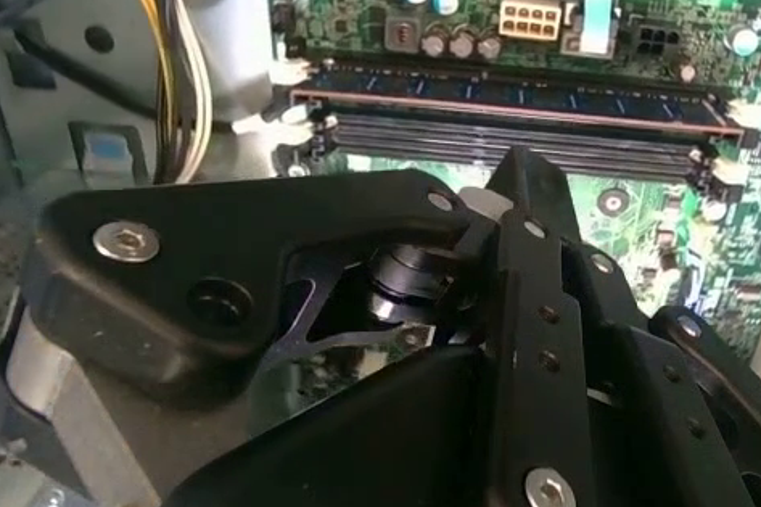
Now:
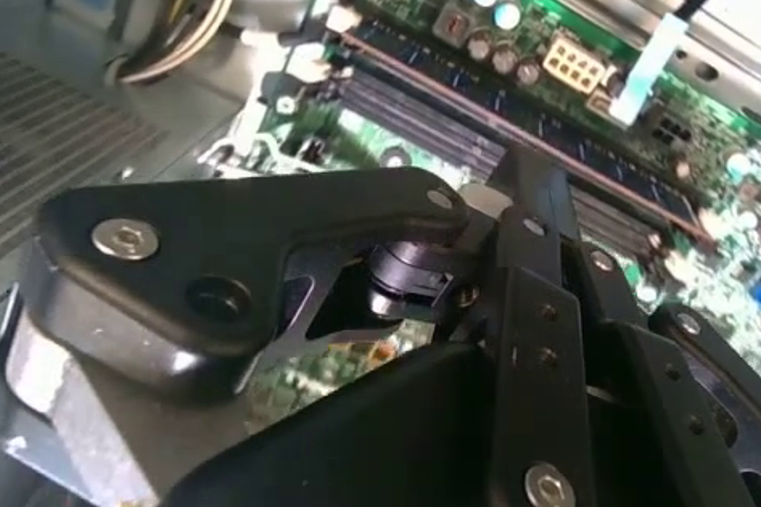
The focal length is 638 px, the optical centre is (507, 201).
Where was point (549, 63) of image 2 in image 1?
[504, 28]
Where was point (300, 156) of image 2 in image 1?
hidden
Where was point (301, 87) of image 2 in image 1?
[294, 151]
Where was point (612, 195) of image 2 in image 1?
[633, 128]
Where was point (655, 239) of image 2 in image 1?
[695, 153]
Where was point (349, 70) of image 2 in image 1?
[332, 117]
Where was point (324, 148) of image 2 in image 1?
hidden
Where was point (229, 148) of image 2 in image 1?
hidden
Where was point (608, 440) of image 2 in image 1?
on the gripper
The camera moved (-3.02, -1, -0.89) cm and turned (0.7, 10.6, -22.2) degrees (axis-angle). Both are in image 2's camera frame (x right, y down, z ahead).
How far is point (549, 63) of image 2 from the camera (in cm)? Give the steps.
Match in image 1: (504, 28)
Lens distortion: small
Corrected for the turn = (504, 28) rotated by (-0.7, -10.6, 22.2) degrees = (453, 24)
Disparity in x = 453 − 549 = -96 px
Pixels from centre = 453 − 507 = -54 px
Depth = (focal length × move right − pixels from centre × move ahead) / disparity = (638 × (-3.02) − (-54) × (-0.89)) / (-96) = (-1926.76 − 48.06) / (-96) = -1974.82 / (-96) = 20.6 cm
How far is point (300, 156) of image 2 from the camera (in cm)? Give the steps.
Match in image 1: hidden, so can't triangulate
Depth by eye ≈ 23.0 cm
